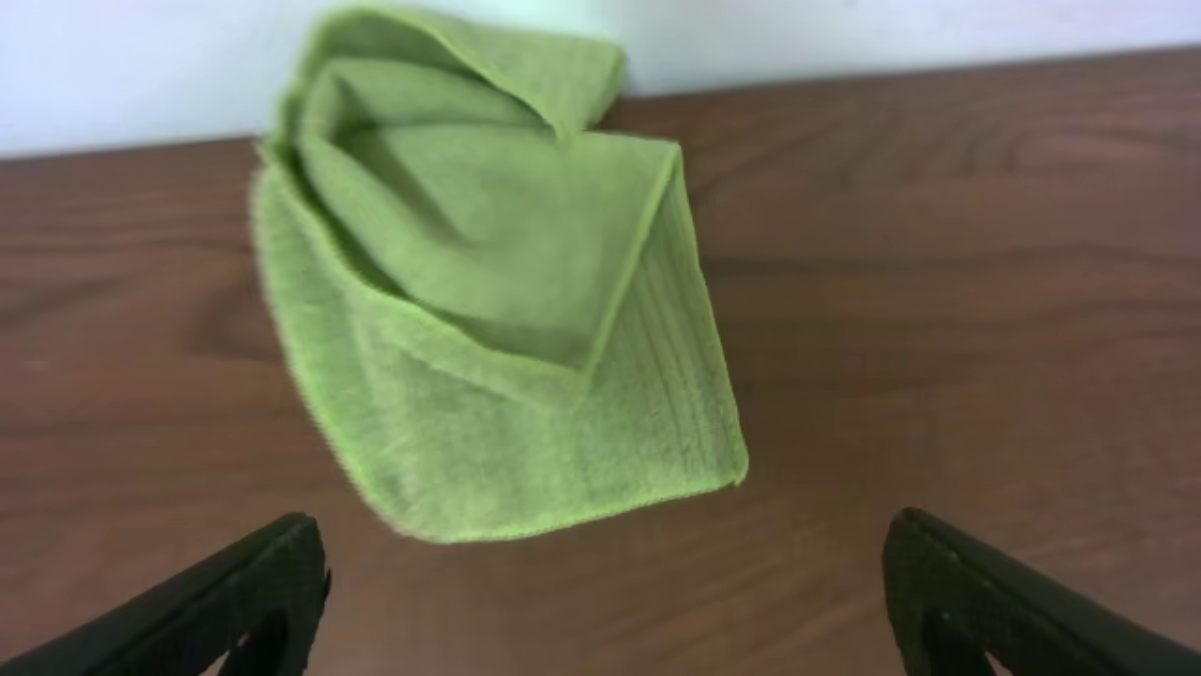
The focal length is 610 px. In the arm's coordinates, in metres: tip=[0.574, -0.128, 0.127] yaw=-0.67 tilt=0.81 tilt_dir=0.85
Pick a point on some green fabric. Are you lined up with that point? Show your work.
Green fabric: at (477, 245)
Spot straight below the gripper: (575, 568)
Offset right in the picture ≈ -0.041 m
Offset up in the picture ≈ 0.117 m
Picture right, in the arm's axes = (cos(yaw), sin(yaw)) = (cos(-0.67), sin(-0.67)) = (0.784, -0.621)
Picture up, in the arm's axes = (-sin(yaw), cos(yaw)) = (0.621, 0.784)
Move = offset right · picture right + offset up · picture up = -0.041 · (0.784, -0.621) + 0.117 · (0.621, 0.784) = (0.041, 0.117) m
Goal = tip + move = (0.574, -0.128) + (0.041, 0.117) = (0.615, -0.011) m
Distance to move = √(0.041² + 0.117²) = 0.124 m
Lined up (within 0.02 m)? 0.124 ≥ 0.02, so no
